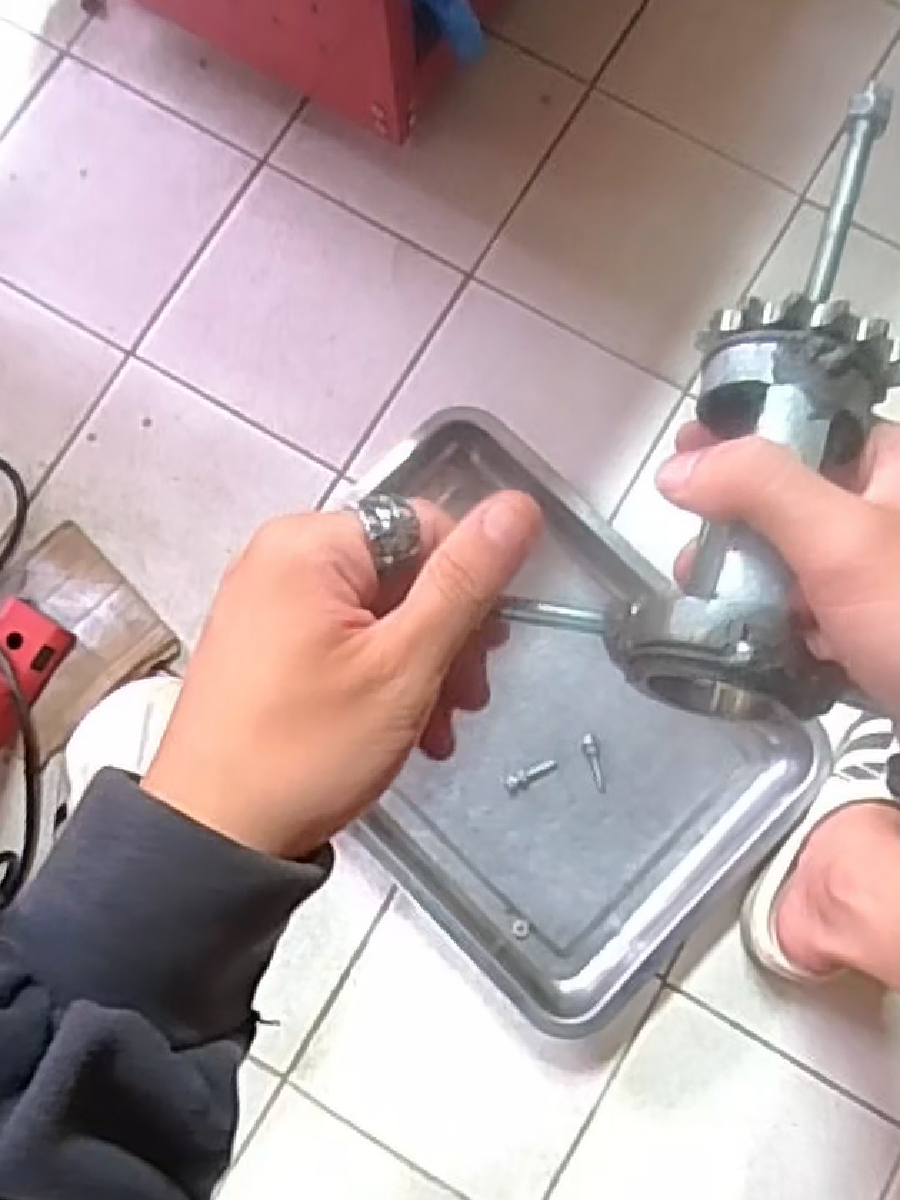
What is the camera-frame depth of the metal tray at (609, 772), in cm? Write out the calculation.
Opposite edges: (353, 488), (743, 871)
True size parallel to the image plane ~ 40.1 cm
Size in pixels = sqrt((743 - 353)**2 + (871 - 488)**2) = 547 px
Focal length ~ 1130 px
Distance = focal length * true size / size in pixels = 1130 * 40.1 / 547 = 82.8 cm
